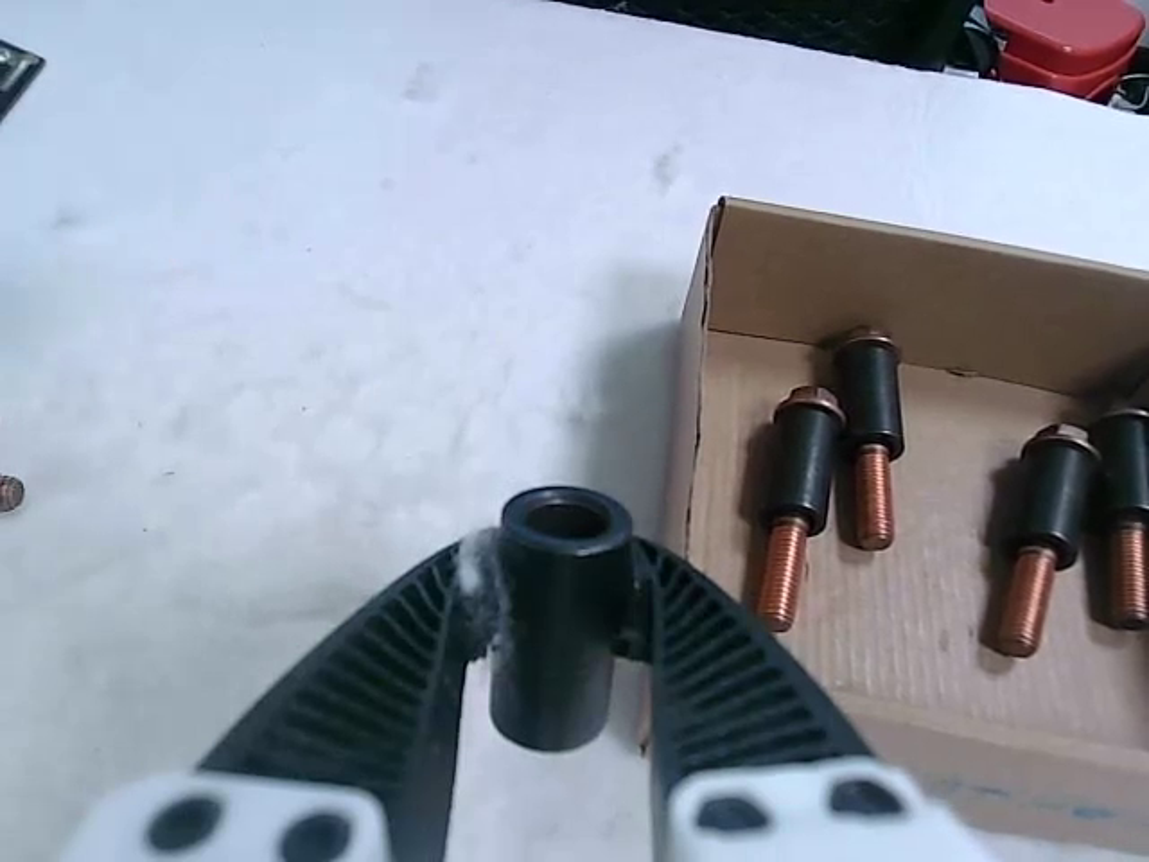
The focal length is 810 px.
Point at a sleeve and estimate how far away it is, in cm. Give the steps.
Position in the image: (562, 629)
Opposite edges: (554, 752), (571, 486)
Span in pixels = √((571 − 554)² + (752 − 486)²) = 267 px
Real span ≈ 4.1 cm
Depth = focal length × real span / span in pixels = 810 × 4.1 / 267 = 12.4 cm
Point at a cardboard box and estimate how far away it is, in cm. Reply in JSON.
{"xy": [898, 270], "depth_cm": 23.9}
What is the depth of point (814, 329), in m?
0.264
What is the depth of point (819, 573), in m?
0.224
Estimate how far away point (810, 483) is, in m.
0.219
